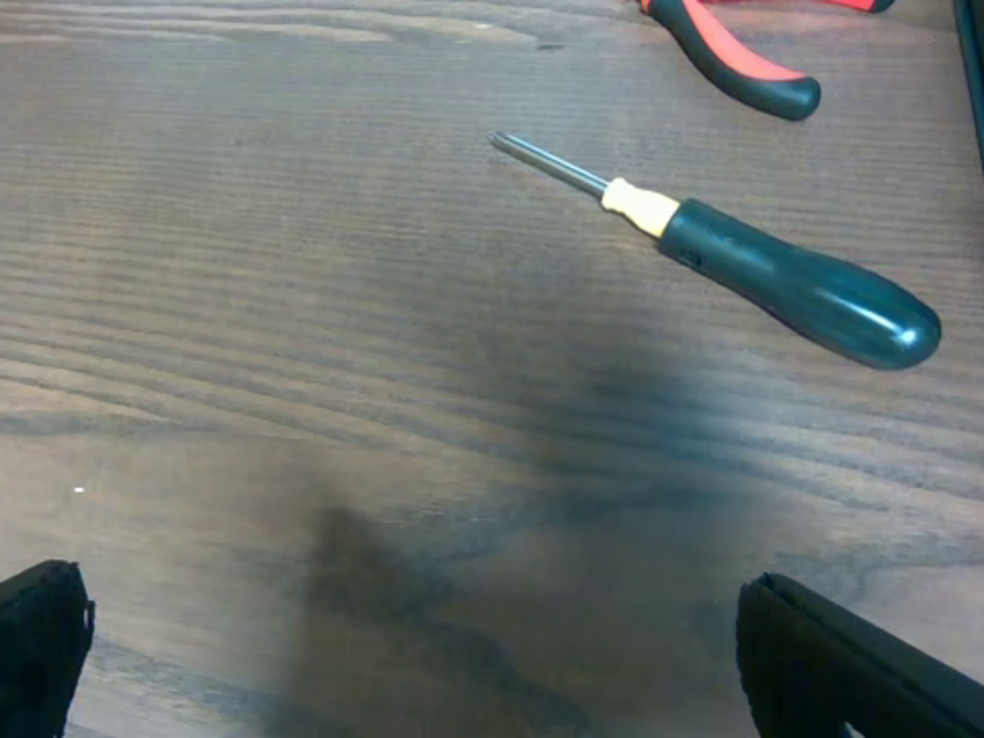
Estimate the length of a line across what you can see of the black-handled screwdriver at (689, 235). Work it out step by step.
Actual span ~ 15.1 cm
Endpoints: (490, 142), (934, 349)
Span in pixels = sqrt((934 - 490)**2 + (349 - 142)**2) = 490 px
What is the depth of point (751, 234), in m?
0.20
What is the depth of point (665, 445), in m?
0.18
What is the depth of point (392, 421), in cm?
19.7
